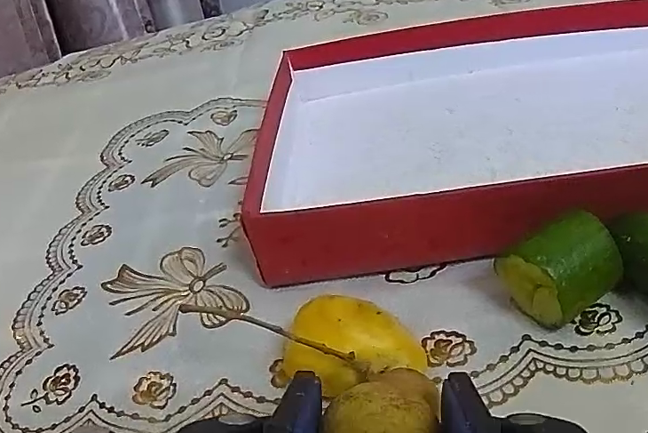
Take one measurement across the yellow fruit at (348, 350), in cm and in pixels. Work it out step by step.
Physical size: about 4.5 cm
Opposite edges: (286, 333), (424, 371)
Size in pixels = sqrt((424 - 286)^2 + (371 - 333)^2) = 143 px
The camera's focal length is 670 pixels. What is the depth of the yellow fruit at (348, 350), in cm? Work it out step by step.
Distance = focal length * physical size / size in pixels = 670 * 4.5 / 143 = 21.1 cm
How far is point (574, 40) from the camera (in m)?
0.40
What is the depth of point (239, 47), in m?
0.52
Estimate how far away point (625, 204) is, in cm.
23.9
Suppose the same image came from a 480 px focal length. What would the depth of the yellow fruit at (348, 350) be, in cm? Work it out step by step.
Distance = focal length * physical size / size in pixels = 480 * 4.5 / 143 = 15.1 cm
